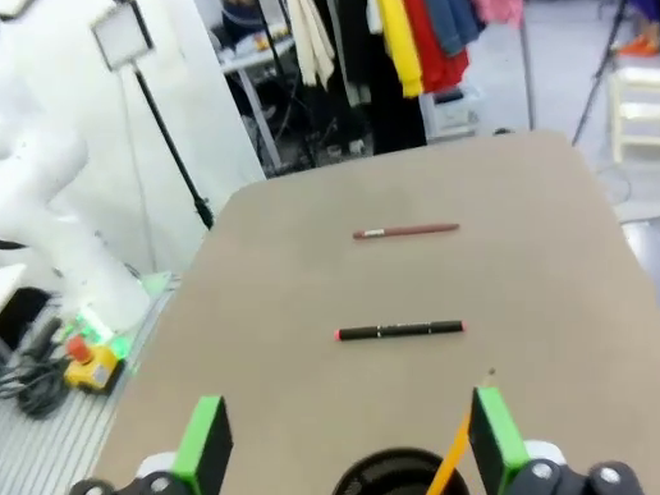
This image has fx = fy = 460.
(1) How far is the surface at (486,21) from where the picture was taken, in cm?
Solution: 162.9 cm
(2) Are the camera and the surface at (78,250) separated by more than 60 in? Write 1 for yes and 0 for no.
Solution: 0
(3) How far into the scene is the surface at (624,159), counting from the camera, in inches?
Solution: 85.1 in
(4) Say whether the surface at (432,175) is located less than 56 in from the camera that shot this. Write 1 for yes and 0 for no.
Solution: 1
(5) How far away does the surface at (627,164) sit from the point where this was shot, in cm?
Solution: 211.8 cm
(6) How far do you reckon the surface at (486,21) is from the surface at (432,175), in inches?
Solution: 51.8 in
